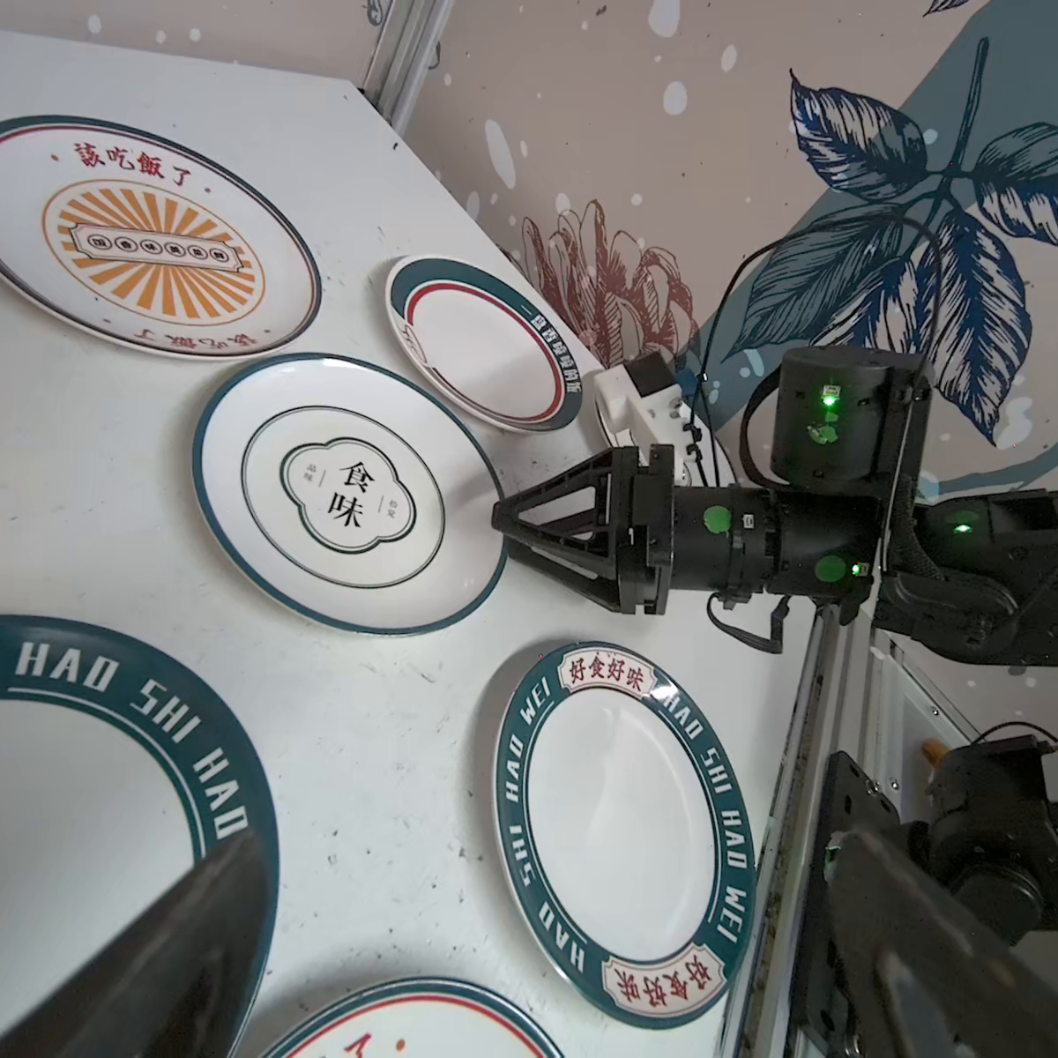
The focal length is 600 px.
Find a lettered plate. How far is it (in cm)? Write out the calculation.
Position in the image: (348, 482)
Endpoints: (205, 410), (496, 580)
Size in pixels = √((496 − 205)² + (580 − 410)²) = 337 px
Physical size ≈ 18.6 cm
Depth = focal length × physical size ÷ size in pixels = 600 × 18.6 ÷ 337 = 33.1 cm
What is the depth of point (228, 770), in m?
0.232
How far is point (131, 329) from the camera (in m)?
0.316
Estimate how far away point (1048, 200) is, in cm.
43.8
